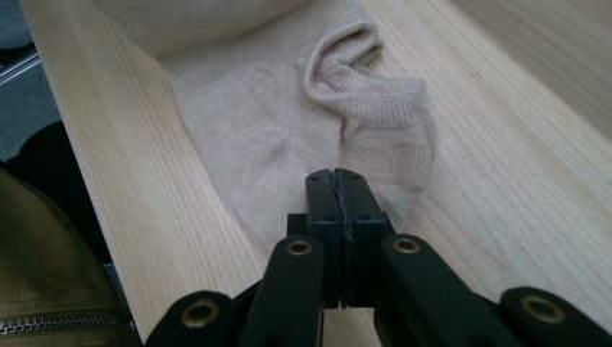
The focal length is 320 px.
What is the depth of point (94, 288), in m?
0.181
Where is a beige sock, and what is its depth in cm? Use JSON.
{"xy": [289, 112], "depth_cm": 11.3}
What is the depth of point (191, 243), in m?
0.120
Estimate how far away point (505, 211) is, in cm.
10.6
